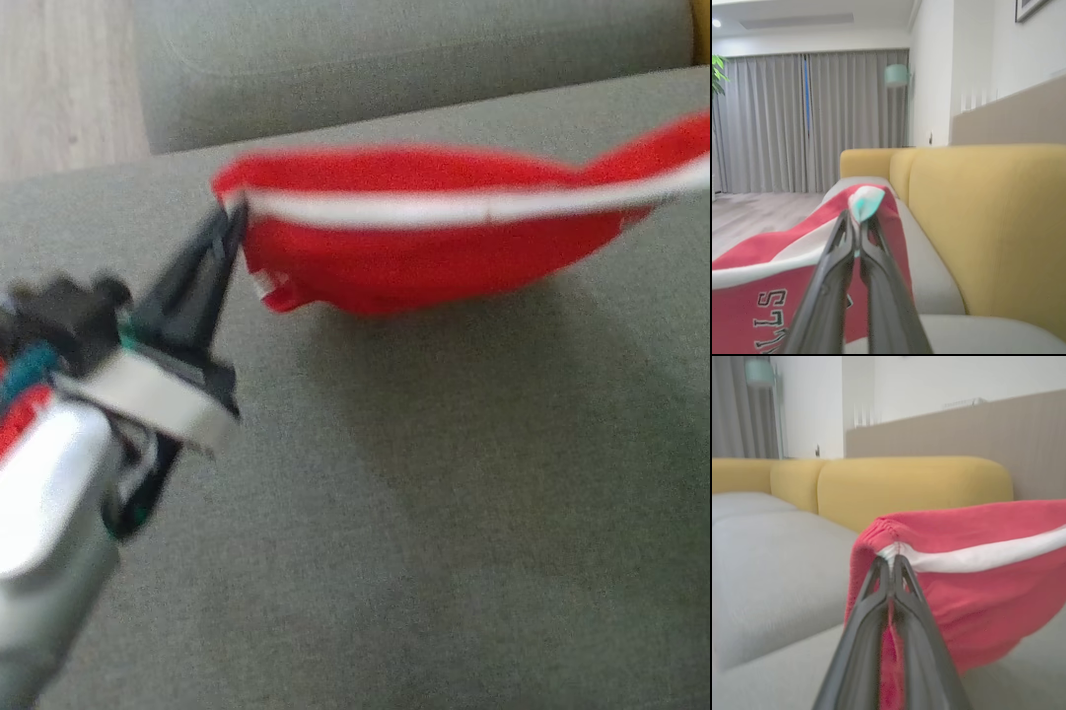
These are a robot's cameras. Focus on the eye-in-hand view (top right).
Can you tell how far point (x=738, y=201) is from the camera? Tell me briefly.
About 9.6 feet.
I want the one farther from the camera, point (x=738, y=233) or point (x=812, y=95). Tell me briefly.
Point (x=812, y=95) is further.
Need depth of point (x=736, y=100) from the camera. Tell me briefly.
It's 11.2 feet away.
In this photo, does point (x=956, y=195) lie less than 1 foot from the point the shot was taken from? Reply YES or NO.
NO.
For this image, determine the depth of point (x=938, y=26). Tell me briefly.
Depth: 6.8 feet.
Tell me how far it is between point (x=956, y=195) and point (x=812, y=95). Tell me briefly.
I'd say 10.8 feet.
